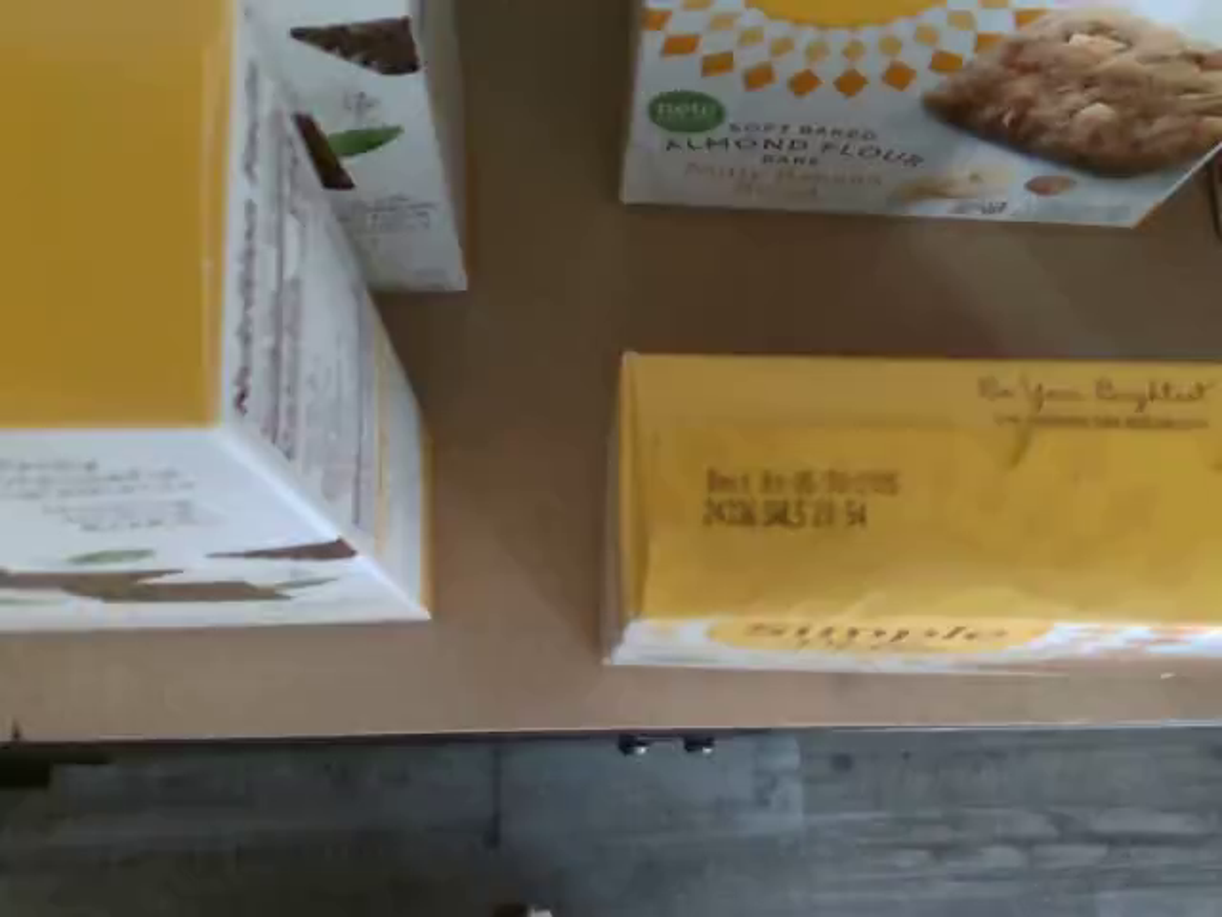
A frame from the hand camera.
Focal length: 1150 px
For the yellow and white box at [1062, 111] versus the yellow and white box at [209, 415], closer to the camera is the yellow and white box at [209, 415].
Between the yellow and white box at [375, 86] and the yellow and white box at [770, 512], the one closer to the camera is the yellow and white box at [770, 512].
